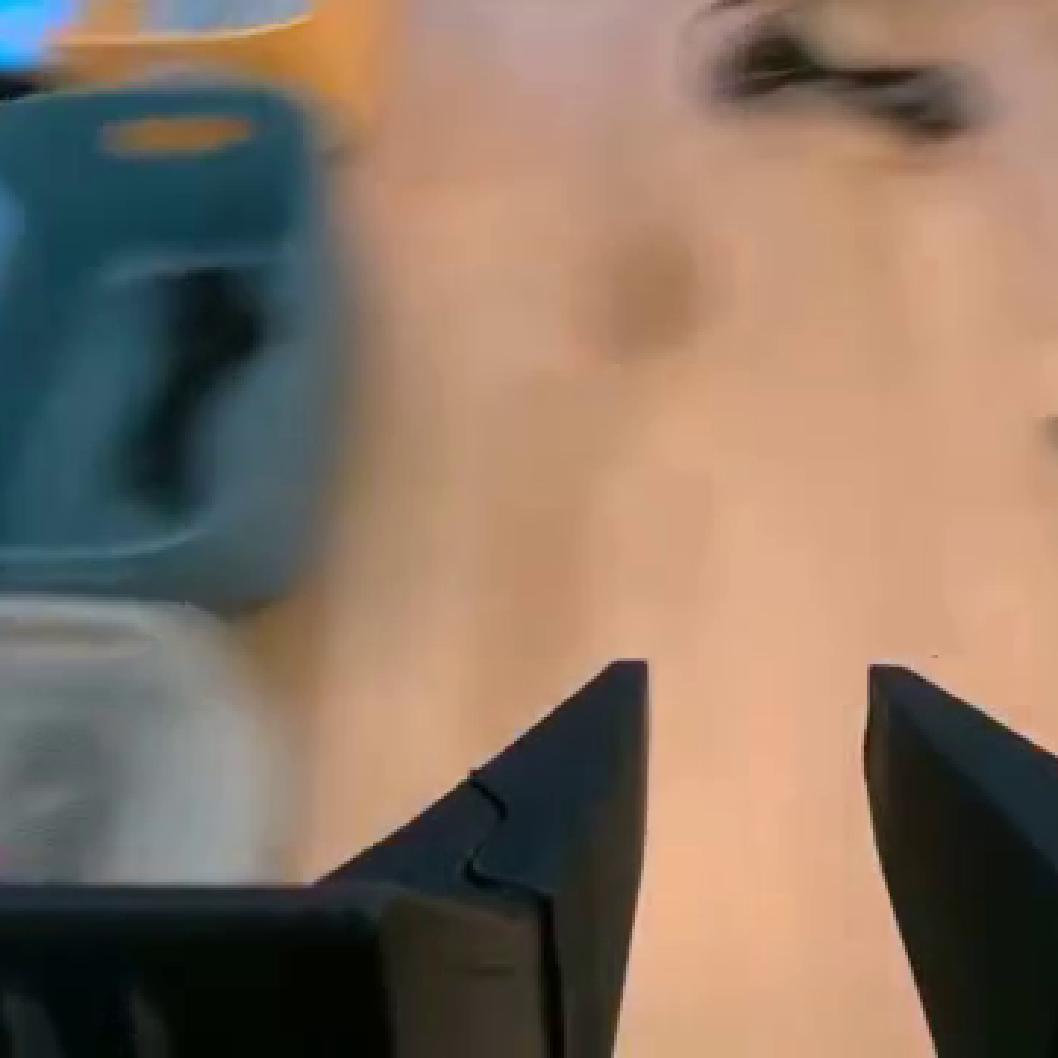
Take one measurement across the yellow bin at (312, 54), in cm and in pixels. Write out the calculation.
Real size ≈ 13.8 cm
Opposite edges: (60, 66), (377, 66)
Apparent size = 377 - 60 = 317 px
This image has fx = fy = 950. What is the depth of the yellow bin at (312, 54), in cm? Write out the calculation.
Distance from the camera = focal length * real size / apparent size = 950 * 13.8 / 317 = 41.4 cm
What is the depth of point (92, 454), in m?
0.381
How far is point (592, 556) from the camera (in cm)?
36.2
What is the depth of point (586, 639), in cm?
34.8
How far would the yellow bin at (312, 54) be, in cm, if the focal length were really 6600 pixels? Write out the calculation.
Distance from the camera = focal length * real size / apparent size = 6600 * 13.8 / 317 = 287.3 cm
